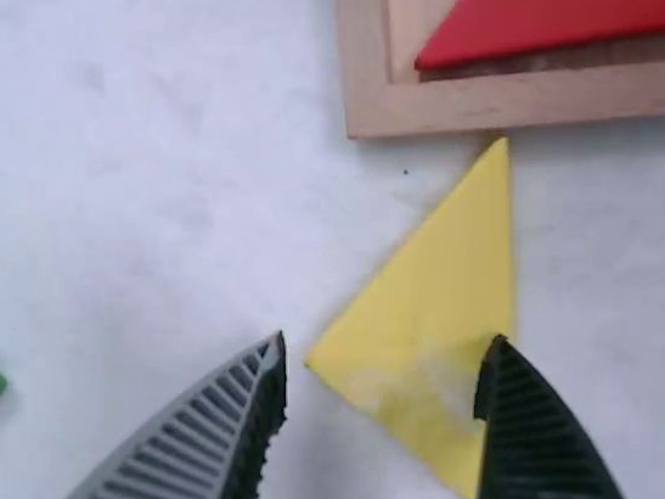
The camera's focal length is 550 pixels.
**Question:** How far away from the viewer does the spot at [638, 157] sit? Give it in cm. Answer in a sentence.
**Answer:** In this image, the depth of the spot at [638, 157] is roughly 13 centimetres.

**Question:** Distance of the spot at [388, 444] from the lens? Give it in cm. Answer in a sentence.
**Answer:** The spot at [388, 444] has a depth from the camera of 16 centimetres.

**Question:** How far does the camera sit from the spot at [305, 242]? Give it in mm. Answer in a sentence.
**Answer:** The spot at [305, 242] is at a depth of 148 millimetres.

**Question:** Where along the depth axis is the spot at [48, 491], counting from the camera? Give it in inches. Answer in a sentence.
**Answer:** The depth of the spot at [48, 491] is 7 inches.

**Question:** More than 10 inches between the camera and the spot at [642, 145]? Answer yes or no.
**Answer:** No

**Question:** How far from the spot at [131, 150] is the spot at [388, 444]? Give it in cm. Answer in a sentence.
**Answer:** The straight-line distance between the spot at [388, 444] and the spot at [131, 150] is 11 centimetres.

